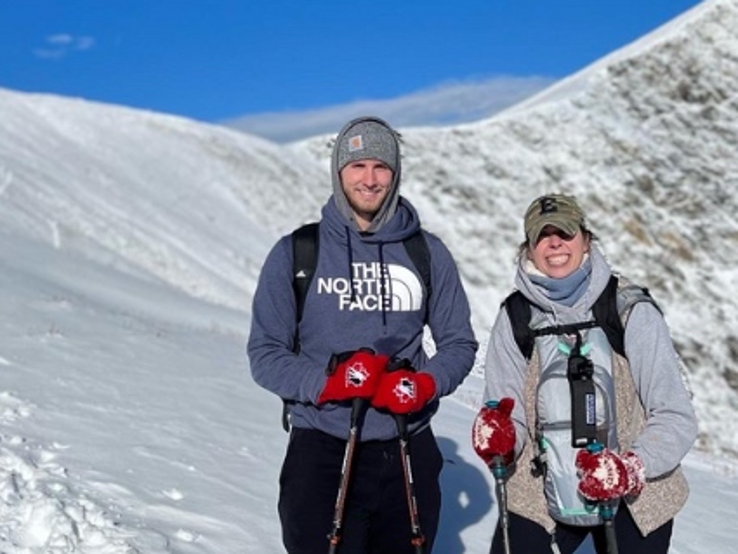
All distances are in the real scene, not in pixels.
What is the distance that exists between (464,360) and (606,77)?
51.7 m

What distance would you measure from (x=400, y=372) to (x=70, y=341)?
7921mm

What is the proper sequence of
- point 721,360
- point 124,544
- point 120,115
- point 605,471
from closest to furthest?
point 605,471 < point 124,544 < point 721,360 < point 120,115

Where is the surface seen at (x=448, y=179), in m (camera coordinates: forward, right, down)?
(45.97, 4.09, -4.96)

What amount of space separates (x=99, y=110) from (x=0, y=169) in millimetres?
14225

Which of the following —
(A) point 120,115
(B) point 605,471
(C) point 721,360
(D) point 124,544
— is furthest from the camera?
(A) point 120,115

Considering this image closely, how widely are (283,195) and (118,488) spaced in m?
37.9

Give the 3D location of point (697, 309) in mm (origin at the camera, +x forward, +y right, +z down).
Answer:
(38395, 14311, 1436)

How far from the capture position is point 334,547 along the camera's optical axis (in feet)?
13.4

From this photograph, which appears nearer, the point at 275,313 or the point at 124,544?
the point at 275,313

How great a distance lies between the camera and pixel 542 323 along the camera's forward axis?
452 cm

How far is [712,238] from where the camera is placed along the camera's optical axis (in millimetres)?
42742

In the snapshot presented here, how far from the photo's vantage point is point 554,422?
438cm

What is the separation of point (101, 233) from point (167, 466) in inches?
981

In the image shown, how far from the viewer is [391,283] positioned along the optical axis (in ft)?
14.5

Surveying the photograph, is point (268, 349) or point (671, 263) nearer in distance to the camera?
point (268, 349)

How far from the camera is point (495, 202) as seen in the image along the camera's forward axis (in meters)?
45.5

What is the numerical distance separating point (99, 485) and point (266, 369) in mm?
3091

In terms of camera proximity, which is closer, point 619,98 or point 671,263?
point 671,263

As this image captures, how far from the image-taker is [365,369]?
4.07 meters

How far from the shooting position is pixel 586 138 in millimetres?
49236

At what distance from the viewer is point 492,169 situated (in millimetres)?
47448

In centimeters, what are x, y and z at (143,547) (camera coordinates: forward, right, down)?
(584, -143, 172)
